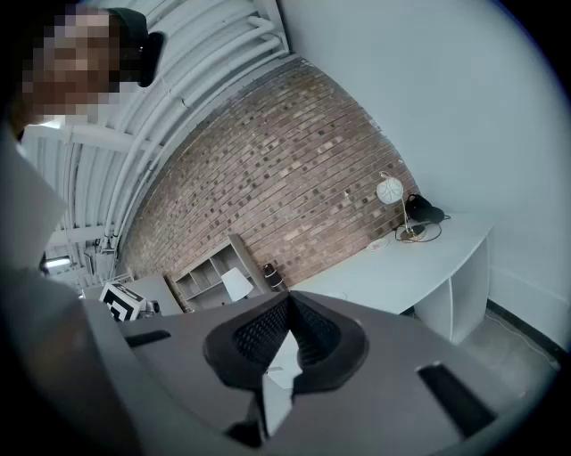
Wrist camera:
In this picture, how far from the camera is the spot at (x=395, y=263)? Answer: approximately 529 mm
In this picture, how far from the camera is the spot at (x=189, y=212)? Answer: approximately 1123 mm
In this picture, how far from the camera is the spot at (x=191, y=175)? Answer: approximately 1088 mm
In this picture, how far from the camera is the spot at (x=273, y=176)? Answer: approximately 948 mm
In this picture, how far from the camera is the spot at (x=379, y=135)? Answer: approximately 780 mm
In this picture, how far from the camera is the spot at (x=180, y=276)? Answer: approximately 1044 mm
